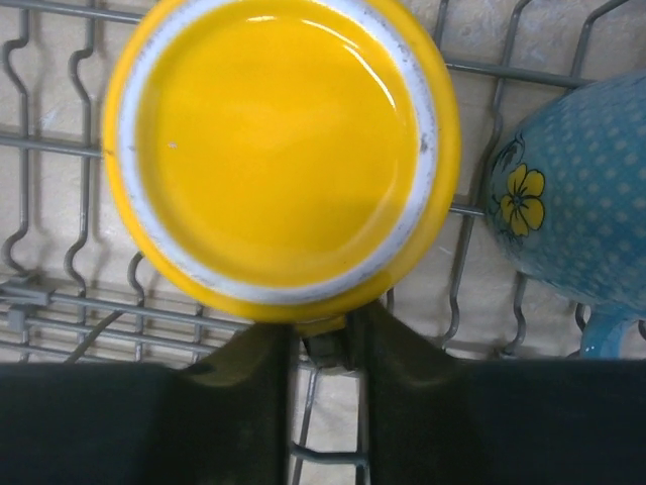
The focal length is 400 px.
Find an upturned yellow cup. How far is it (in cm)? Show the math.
Location: (278, 152)
Endpoints: (104, 161), (458, 161)
Size in pixels = 458 - 104 = 354 px
True size ~ 8.1 cm
Depth = focal length * true size / size in pixels = 400 * 8.1 / 354 = 9.2 cm
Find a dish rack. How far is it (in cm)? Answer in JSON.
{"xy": [60, 293], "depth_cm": 19.1}
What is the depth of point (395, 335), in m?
0.093
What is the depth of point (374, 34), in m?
0.086
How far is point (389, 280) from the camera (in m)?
0.096
